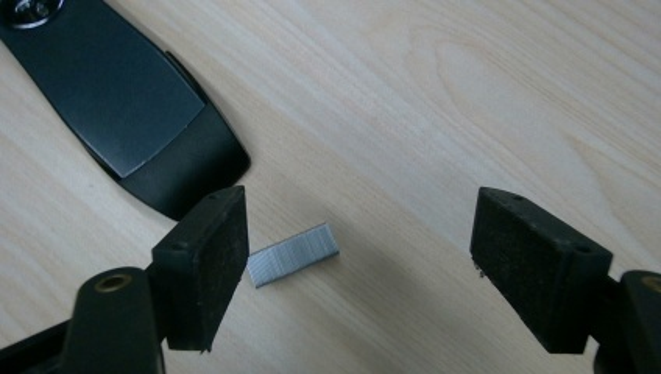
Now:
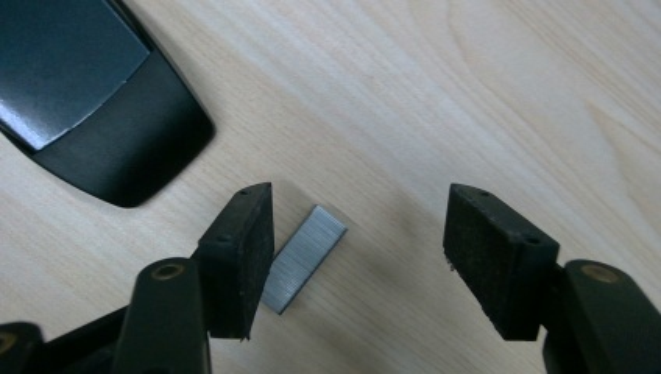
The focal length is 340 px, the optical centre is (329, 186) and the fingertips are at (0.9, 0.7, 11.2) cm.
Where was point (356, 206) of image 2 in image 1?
[364, 223]
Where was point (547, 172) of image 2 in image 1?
[533, 194]
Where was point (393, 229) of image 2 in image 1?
[396, 243]
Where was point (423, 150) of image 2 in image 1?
[420, 176]
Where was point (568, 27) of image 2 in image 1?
[542, 72]
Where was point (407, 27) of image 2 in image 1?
[404, 78]
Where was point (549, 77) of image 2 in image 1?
[529, 113]
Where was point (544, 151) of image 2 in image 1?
[529, 176]
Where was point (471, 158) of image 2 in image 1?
[463, 182]
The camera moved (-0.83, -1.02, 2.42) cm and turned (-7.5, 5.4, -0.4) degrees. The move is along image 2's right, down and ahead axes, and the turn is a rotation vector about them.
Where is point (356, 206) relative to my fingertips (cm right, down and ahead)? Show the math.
In image 1: (364, 223)
Lens distortion: small
With the camera's turn undone = (364, 223) rotated by (7.5, -5.4, 0.4) degrees = (332, 178)
Shift in y = 178 − 206 = -28 px
Pixels from centre = 178 − 186 = -8 px
Depth = (focal length × move down − pixels from centre × move ahead) ÷ shift = (340 × (-1.02) − (-8) × 2.42) ÷ (-28) = (-346.8 − (-19.36)) ÷ (-28) = -327.44 ÷ (-28) = 11.7 cm
Right of the camera = (x − centre x) × depth ÷ focal length = (356 − 329) × 11.7 ÷ 340 = 0.9 cm
Down from the camera = (y − centre y) × depth ÷ focal length = (206 − 186) × 11.7 ÷ 340 = 0.7 cm
From the fingertips = (right, down, depth) − fingertips = (0.9, 0.7, 11.7) − (0.9, 0.7, 11.2) = (0.0, 0.0, 0.5) cm
Between the fingers? yes
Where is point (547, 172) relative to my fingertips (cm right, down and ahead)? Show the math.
In image 1: (533, 194)
Lens distortion: small
With the camera's turn undone = (533, 194) rotated by (7.5, -5.4, 0.4) degrees = (493, 151)
Shift in x = 493 − 547 = -54 px
Pixels from centre = 493 − 329 = 164 px
Depth = (focal length × move right − pixels from centre × move ahead) ÷ shift = (340 × (-0.83) − 164 × 2.42) ÷ (-54) = (-282.2 − 396.88) ÷ (-54) = -679.08 ÷ (-54) = 12.6 cm
Right of the camera = (x − centre x) × depth ÷ focal length = (547 − 329) × 12.6 ÷ 340 = 8.1 cm
Down from the camera = (y − centre y) × depth ÷ focal length = (172 − 186) × 12.6 ÷ 340 = -0.5 cm
From the fingertips = (right, down, depth) − fingertips = (8.1, -0.5, 12.6) − (0.9, 0.7, 11.2) = (7.2, -1.2, 1.4) cm
Between the fingers? no
